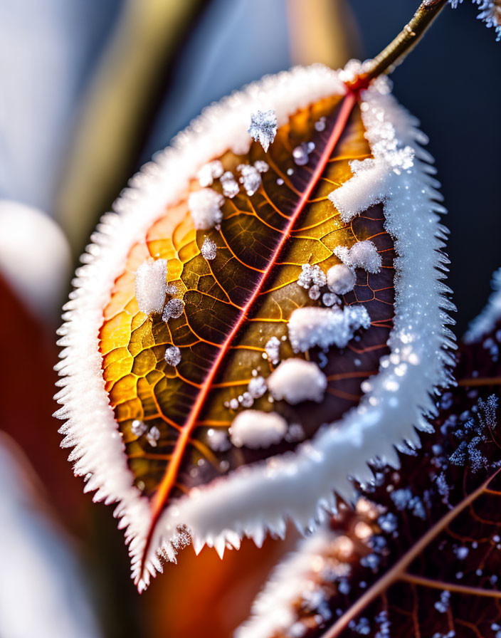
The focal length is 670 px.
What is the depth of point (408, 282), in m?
0.06
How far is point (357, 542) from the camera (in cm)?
7.8
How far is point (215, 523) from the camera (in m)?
0.05
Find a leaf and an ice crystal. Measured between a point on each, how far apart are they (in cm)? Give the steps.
Leaf: pixel (246, 320), depth ≈ 5.9 cm
Ice crystal: pixel (325, 326), depth ≈ 5.6 cm
Offset in the image plane ≈ 0.7 cm
Depth offset = 5.9 − 5.6 = 0.3 cm
Total distance = √(offset in the image plane² + depth offset²) = √(0.7² + 0.3²) = 0.8 cm
